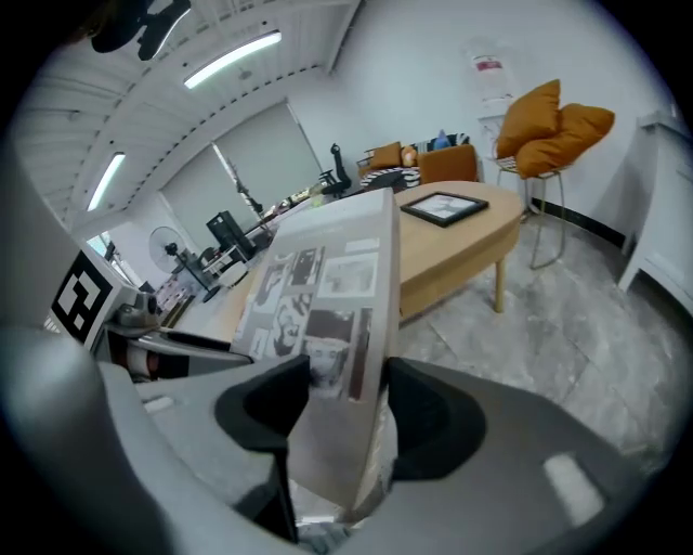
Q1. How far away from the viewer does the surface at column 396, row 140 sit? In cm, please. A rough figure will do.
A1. It's about 215 cm away.

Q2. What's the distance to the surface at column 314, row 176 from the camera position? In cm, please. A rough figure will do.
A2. The camera is 334 cm from the surface at column 314, row 176.

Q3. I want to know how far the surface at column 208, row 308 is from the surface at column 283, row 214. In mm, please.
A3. Roughly 2422 mm in a straight line.

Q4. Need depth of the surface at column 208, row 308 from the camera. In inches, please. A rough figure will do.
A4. The surface at column 208, row 308 sits about 86 in away.

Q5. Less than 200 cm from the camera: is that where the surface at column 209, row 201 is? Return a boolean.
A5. false

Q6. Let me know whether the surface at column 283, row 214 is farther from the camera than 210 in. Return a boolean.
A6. false

